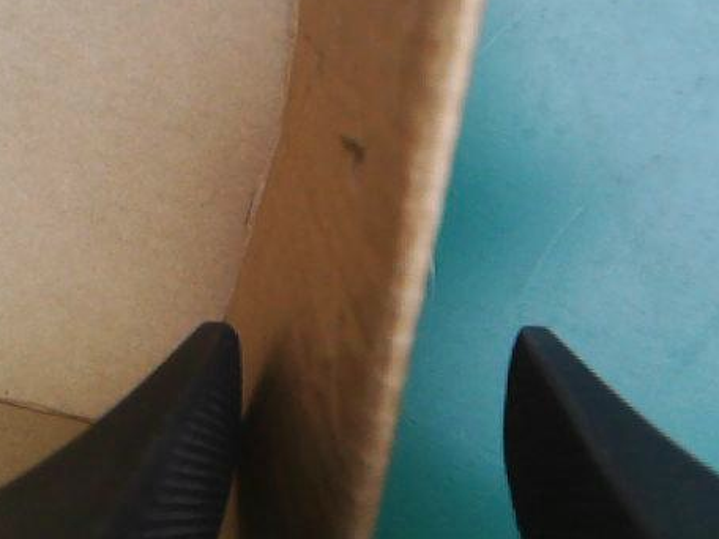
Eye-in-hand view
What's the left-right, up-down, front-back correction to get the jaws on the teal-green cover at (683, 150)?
The teal-green cover at (683, 150) is 67mm to the right, 19mm up and 56mm forward.
